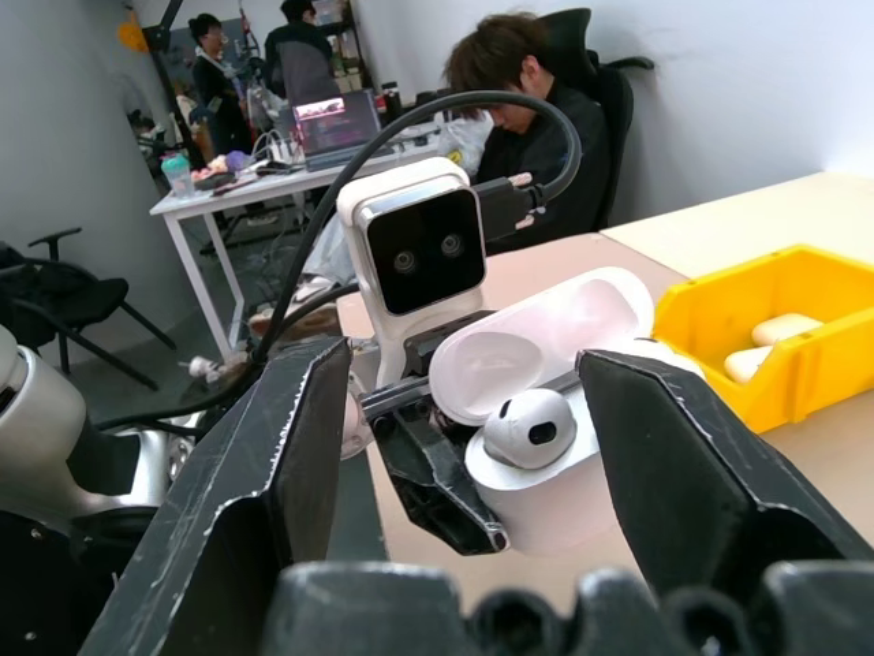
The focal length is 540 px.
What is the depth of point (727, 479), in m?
0.062
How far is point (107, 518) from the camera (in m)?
0.293
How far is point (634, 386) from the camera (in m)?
0.083
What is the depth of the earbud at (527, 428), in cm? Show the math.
Actual span: about 1.4 cm
Edges: (512, 397), (545, 465)
Span in pixels = sqrt((545 - 512)^2 + (465 - 397)^2) = 76 px
Distance from the camera = focal length * actual span / span in pixels = 540 * 1.4 / 76 = 9.9 cm
